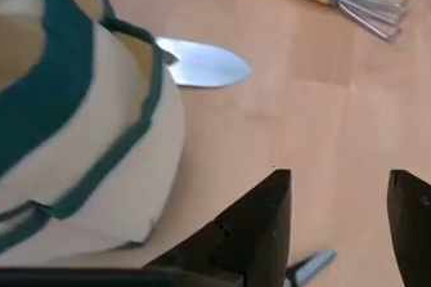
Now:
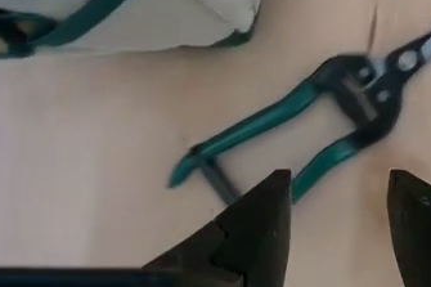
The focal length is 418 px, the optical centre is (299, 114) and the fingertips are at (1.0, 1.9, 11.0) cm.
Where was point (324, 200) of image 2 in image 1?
out of view
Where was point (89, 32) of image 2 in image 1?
out of view
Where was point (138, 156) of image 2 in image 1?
out of view
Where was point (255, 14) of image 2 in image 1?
[155, 224]
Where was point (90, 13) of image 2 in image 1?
out of view
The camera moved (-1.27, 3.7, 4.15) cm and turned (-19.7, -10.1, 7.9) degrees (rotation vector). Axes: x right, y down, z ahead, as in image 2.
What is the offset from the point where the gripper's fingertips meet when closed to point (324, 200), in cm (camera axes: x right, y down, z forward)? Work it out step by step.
Match in image 1: out of view, so can't triangulate
Estimated depth ≈ 21.3 cm
Right of the camera = (x - centre x) · depth / focal length = (324 - 299) · 21.3 / 418 = 1.3 cm
Down from the camera = (y - centre y) · depth / focal length = (200 - 114) · 21.3 / 418 = 4.4 cm
From the fingertips = (right, down, depth) - fingertips = (1.3, 4.4, 21.3) - (1.0, 1.9, 11.0) = (0.3, 2.5, 10.3) cm
Between the fingers? no
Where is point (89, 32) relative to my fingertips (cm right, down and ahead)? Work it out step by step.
Match in image 1: out of view, so can't triangulate
Estimated depth ≈ 13.4 cm
Right of the camera = (x - centre x) · depth / focal length = (89 - 299) · 13.4 / 418 = -6.7 cm
Down from the camera = (y - centre y) · depth / focal length = (32 - 114) · 13.4 / 418 = -2.6 cm
From the fingertips = (right, down, depth) - fingertips = (-6.7, -2.6, 13.4) - (1.0, 1.9, 11.0) = (-7.7, -4.5, 2.4) cm
Between the fingers? no
